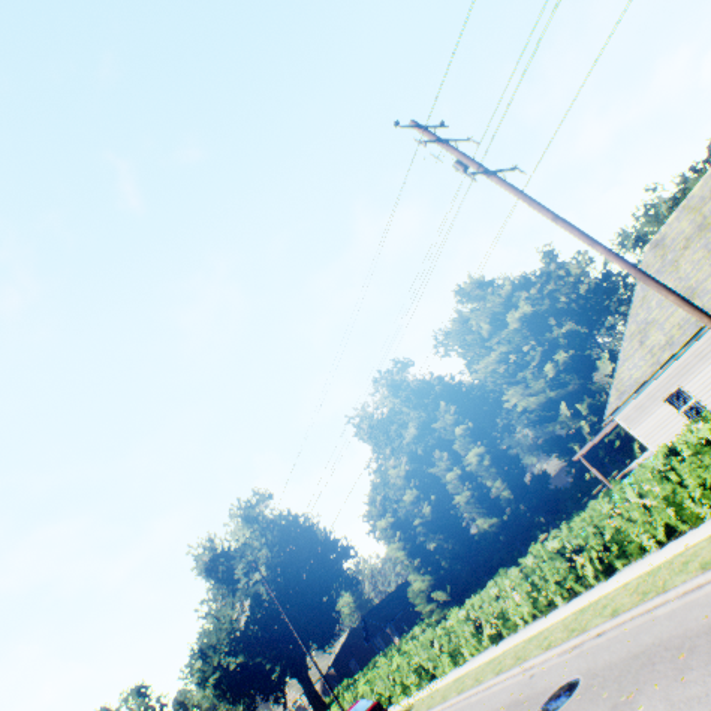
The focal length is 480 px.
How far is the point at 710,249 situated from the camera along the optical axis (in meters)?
19.6

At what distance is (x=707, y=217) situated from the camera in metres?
20.5

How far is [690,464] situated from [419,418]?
2007 inches

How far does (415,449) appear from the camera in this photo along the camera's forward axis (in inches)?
2285

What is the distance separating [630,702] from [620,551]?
23.7ft

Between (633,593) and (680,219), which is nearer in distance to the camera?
(633,593)

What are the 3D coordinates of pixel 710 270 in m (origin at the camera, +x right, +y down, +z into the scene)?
(13.73, -3.31, 19.23)

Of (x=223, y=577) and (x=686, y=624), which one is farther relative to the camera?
(x=223, y=577)

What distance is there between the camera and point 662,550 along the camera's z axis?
12.5 metres

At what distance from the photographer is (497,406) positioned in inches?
2889

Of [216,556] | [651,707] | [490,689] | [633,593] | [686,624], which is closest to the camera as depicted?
[651,707]

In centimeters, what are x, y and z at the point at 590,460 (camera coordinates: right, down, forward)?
(2308, 1034, 4846)

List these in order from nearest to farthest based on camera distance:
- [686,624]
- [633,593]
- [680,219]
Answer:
[686,624]
[633,593]
[680,219]

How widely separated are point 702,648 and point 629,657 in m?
2.01

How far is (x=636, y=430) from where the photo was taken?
21801mm

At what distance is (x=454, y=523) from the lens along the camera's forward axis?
42.8 m

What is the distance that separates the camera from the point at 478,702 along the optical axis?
549 inches

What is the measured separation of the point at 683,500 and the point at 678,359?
9702 mm

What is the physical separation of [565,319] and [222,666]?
165 ft

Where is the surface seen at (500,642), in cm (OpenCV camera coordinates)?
(541, 1078, 1832)

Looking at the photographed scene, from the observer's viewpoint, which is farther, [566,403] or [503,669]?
[566,403]

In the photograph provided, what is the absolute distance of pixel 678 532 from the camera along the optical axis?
1328 cm

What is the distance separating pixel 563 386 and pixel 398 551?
24.1m
